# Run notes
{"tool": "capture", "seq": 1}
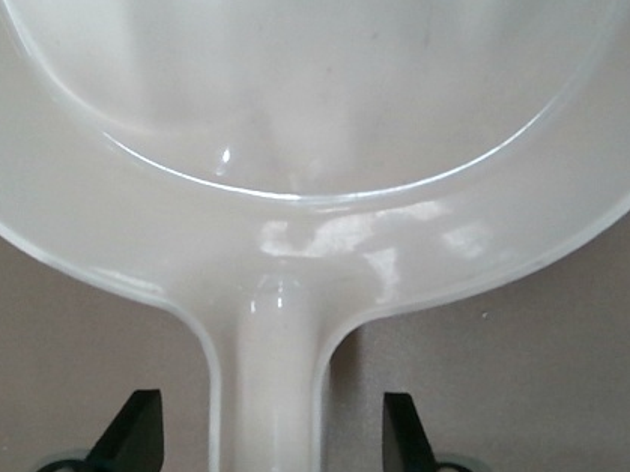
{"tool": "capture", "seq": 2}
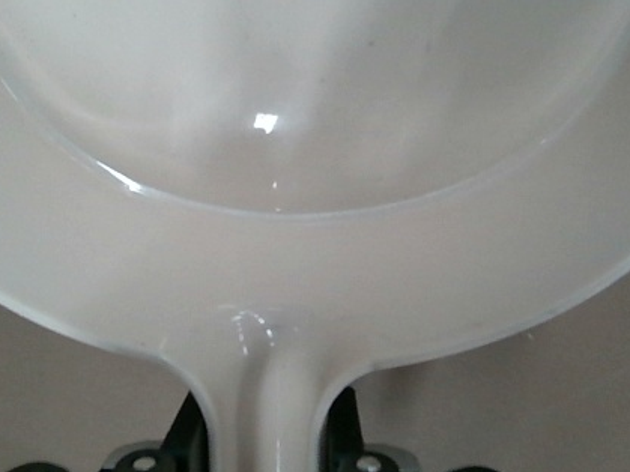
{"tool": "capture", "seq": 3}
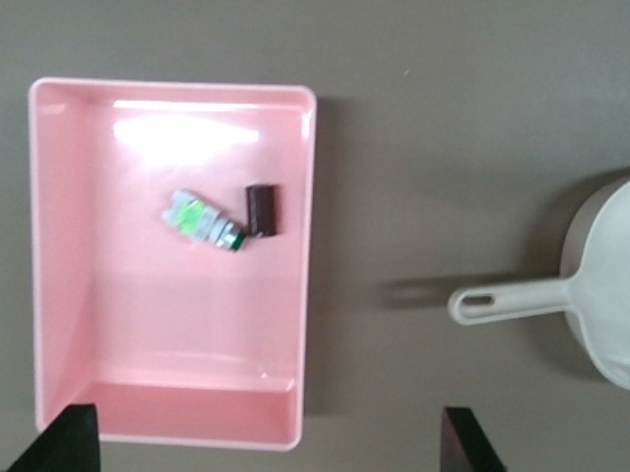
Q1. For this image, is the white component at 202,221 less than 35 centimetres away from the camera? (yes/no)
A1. no

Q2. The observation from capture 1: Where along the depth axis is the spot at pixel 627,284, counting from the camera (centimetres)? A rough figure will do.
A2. 20

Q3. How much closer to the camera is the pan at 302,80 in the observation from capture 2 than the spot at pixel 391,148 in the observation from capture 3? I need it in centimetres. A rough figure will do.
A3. 41

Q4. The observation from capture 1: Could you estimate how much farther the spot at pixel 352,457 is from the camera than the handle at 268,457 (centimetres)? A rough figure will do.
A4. 9

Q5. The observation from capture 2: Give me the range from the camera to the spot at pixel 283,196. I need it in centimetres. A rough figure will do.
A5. 19

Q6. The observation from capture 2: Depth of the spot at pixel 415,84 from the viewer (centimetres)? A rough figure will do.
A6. 18

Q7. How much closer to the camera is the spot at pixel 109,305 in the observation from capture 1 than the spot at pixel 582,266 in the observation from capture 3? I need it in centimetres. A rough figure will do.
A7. 34

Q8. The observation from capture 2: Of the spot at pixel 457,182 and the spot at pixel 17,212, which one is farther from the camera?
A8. spot at pixel 457,182

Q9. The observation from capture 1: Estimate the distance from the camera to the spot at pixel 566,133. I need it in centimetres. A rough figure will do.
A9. 16

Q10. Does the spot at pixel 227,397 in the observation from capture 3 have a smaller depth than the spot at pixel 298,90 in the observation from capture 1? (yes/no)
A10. no

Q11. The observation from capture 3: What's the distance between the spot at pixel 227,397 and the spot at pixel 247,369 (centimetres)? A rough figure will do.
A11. 4

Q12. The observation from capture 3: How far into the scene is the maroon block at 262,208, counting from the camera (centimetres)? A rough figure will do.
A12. 58

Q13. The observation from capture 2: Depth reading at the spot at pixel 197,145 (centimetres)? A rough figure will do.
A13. 19

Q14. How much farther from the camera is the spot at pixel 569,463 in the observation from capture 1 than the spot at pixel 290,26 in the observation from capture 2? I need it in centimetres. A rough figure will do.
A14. 5

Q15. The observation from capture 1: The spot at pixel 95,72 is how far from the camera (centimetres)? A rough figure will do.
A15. 17

